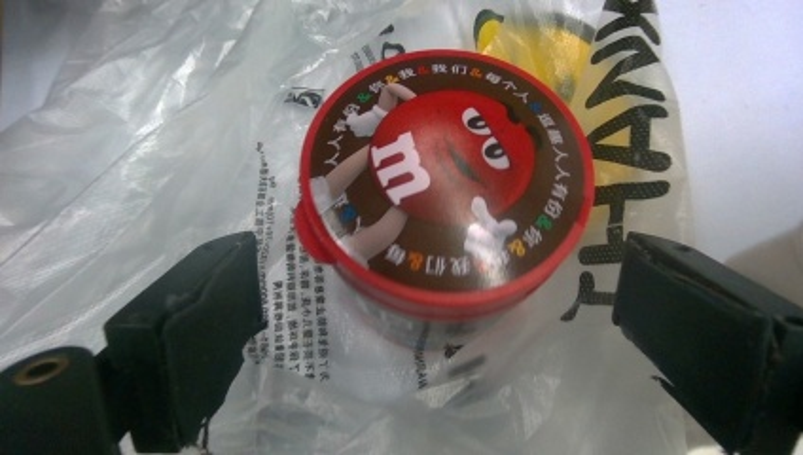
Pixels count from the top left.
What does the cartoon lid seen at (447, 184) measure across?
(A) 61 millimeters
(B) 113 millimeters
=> A
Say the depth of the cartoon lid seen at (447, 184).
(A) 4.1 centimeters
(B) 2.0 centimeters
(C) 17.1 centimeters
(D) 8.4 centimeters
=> D
